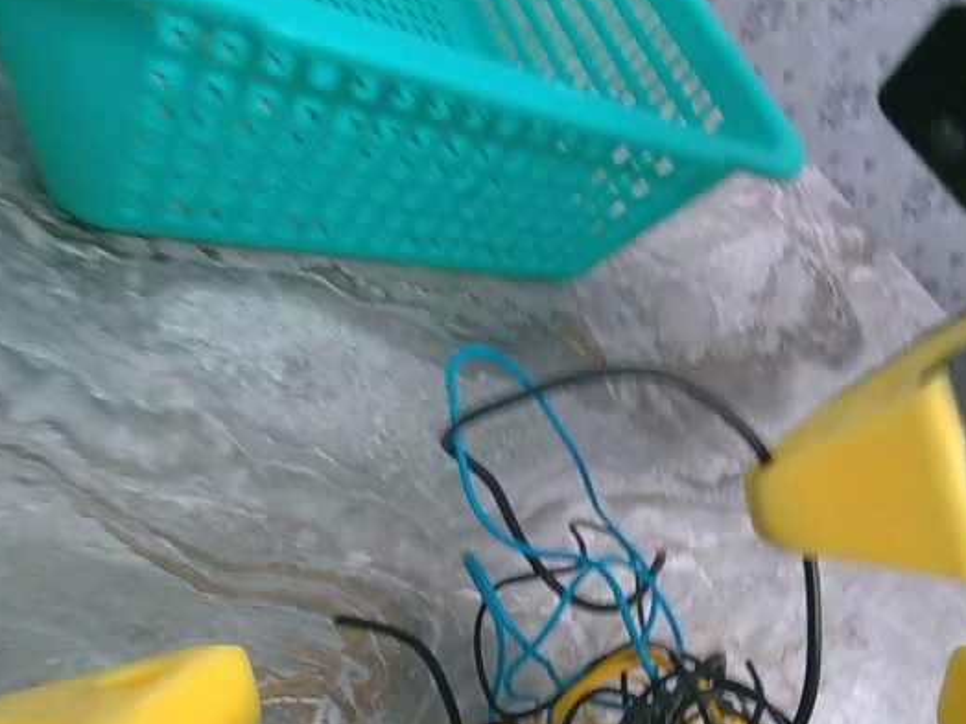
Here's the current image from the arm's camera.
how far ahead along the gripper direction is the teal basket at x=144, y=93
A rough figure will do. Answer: Roughly 11 cm
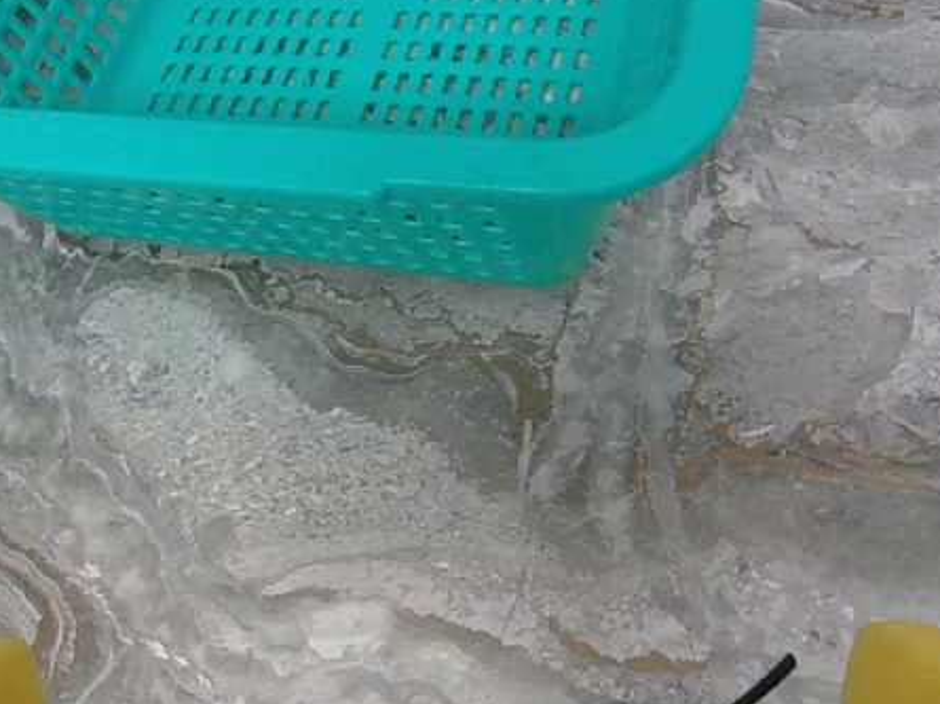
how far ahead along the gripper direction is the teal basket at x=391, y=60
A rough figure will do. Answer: Roughly 25 cm
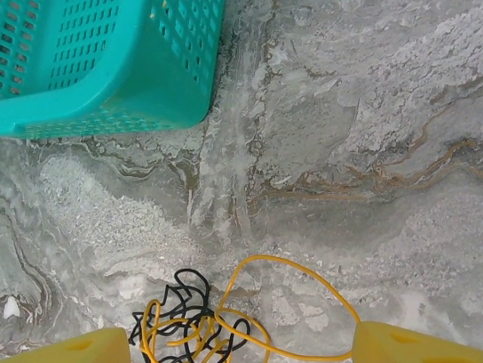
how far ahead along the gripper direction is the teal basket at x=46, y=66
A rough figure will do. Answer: Roughly 28 cm
